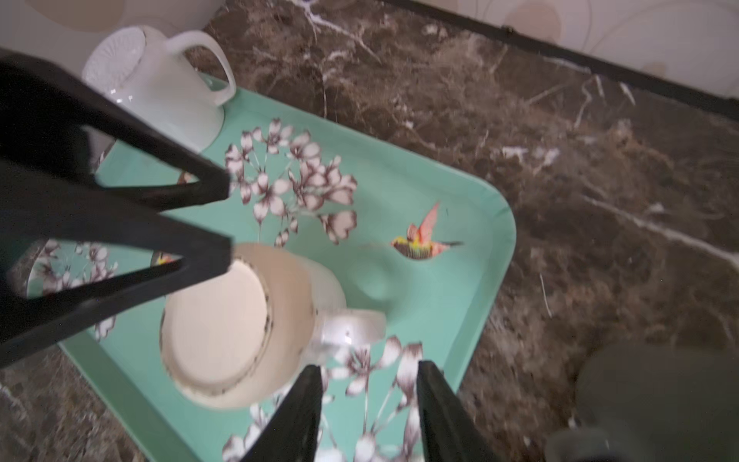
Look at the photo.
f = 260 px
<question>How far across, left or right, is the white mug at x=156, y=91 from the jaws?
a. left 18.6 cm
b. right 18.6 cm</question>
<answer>a.</answer>
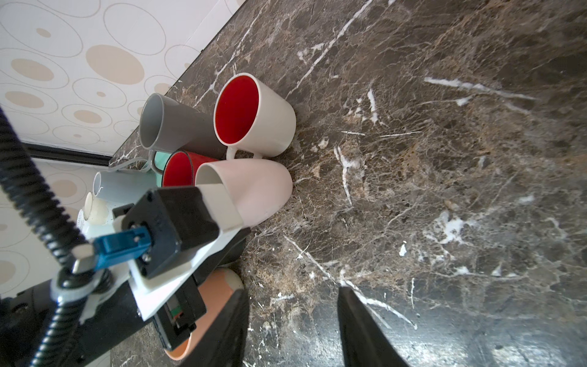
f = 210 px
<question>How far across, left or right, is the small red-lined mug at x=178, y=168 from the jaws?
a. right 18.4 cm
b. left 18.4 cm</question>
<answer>b.</answer>
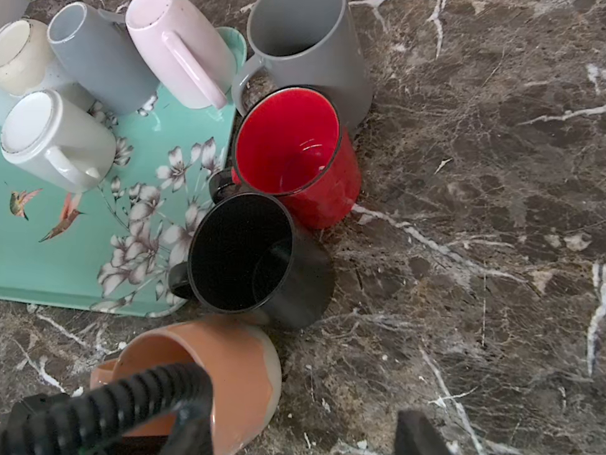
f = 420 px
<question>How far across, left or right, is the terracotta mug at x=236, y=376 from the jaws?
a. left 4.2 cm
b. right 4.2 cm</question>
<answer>a.</answer>
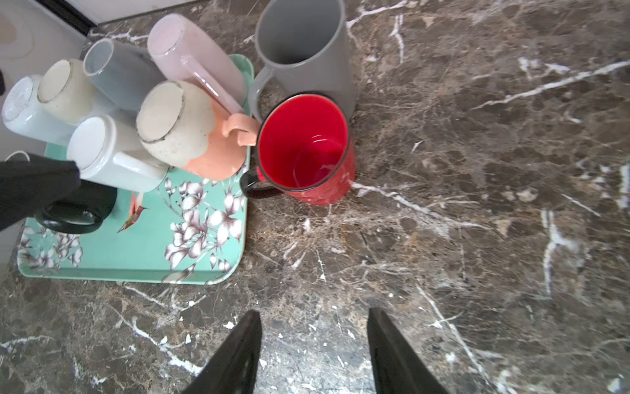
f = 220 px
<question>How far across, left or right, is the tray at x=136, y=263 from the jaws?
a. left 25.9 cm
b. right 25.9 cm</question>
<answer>a.</answer>
